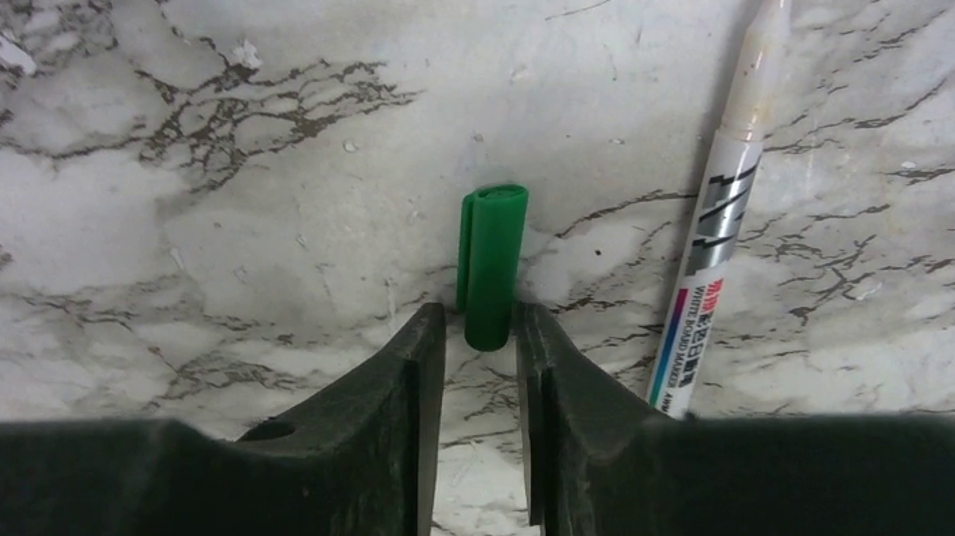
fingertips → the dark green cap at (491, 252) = 0.02 m
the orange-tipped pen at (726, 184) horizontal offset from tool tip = Right: 0.05 m
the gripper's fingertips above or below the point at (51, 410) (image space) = Above
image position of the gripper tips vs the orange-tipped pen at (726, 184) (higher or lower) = Lower
